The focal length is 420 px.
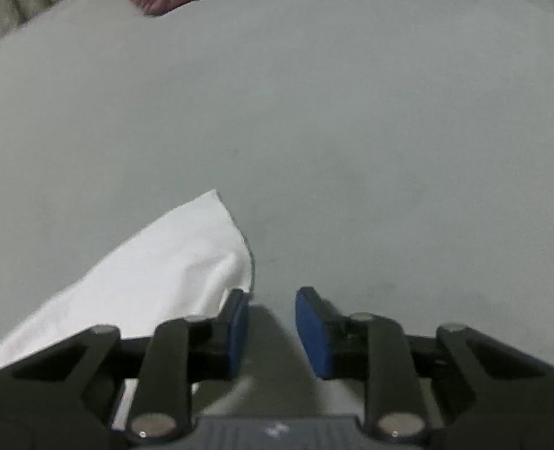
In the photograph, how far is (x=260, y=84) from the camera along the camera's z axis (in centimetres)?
28.6

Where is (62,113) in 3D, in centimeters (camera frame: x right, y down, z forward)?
(-21.8, -11.1, 37.5)

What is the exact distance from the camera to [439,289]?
15.1cm

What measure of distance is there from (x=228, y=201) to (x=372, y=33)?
0.181 meters

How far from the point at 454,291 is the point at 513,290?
0.076ft

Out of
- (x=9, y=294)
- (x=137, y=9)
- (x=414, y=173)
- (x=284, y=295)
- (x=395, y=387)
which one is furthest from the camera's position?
(x=137, y=9)

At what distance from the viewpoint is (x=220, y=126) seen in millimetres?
266

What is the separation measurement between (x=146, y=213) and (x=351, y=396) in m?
0.151

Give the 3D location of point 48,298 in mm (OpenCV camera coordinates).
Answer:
(-127, 42, 207)

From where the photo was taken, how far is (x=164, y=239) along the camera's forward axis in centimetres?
20.5

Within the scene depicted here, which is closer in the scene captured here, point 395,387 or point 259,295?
point 395,387

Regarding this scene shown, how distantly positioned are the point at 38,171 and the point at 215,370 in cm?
29.7

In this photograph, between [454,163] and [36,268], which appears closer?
[454,163]

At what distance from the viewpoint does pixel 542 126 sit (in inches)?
7.15

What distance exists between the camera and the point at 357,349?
9.3cm

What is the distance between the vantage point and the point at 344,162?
0.690ft

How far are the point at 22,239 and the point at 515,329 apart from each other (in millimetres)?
291

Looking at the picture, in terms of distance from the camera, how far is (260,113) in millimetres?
262

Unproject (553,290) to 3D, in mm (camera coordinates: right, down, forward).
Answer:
(105, 26, 133)

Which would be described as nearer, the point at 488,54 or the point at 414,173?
the point at 414,173

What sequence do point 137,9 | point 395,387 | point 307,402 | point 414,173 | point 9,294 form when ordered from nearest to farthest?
1. point 395,387
2. point 307,402
3. point 414,173
4. point 9,294
5. point 137,9

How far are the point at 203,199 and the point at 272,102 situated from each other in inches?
3.59

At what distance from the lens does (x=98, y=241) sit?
0.745 feet
